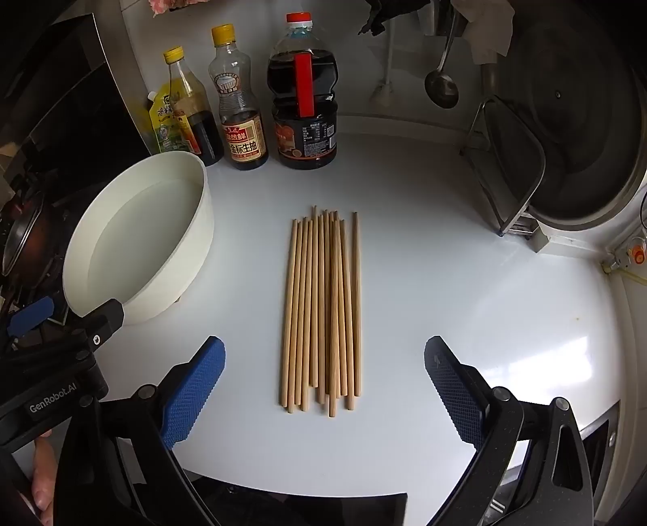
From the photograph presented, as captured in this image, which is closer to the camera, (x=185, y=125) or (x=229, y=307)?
(x=229, y=307)

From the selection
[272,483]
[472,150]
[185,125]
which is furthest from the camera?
[472,150]

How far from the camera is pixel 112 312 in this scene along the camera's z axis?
0.352 ft

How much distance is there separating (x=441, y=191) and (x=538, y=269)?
21.8cm

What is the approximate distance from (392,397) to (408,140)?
1.522 ft

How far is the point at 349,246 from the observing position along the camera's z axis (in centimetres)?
31.9

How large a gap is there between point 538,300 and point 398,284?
243 millimetres

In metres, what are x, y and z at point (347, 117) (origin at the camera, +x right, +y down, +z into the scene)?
(0.044, -0.307, 0.411)

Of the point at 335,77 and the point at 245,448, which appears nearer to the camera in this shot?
the point at 245,448

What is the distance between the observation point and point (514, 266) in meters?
0.30

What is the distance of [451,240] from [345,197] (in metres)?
0.17

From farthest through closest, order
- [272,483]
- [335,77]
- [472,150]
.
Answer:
1. [472,150]
2. [335,77]
3. [272,483]

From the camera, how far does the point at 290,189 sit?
367mm

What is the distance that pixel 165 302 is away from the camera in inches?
9.99

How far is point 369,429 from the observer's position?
0.724 ft

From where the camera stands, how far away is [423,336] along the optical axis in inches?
10.42

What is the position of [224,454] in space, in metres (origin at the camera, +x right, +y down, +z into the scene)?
(-0.110, 0.196, 0.204)

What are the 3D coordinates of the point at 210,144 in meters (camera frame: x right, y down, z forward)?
(-0.208, -0.240, 0.373)

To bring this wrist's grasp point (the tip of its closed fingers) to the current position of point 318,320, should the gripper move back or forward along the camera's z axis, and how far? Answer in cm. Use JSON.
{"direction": "forward", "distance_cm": 14.2}

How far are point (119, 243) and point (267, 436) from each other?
0.37 metres

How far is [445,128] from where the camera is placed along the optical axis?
401 millimetres

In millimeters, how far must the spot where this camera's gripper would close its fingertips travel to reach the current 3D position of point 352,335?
139

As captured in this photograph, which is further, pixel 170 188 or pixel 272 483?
pixel 170 188

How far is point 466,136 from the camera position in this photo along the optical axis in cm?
40.1

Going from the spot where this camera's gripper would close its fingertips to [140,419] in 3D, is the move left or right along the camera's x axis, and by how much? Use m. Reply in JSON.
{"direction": "left", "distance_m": 0.058}

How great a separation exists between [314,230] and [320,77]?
0.22 meters

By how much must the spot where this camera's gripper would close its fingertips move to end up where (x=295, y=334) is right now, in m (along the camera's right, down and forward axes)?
(-0.033, 0.028, 0.134)
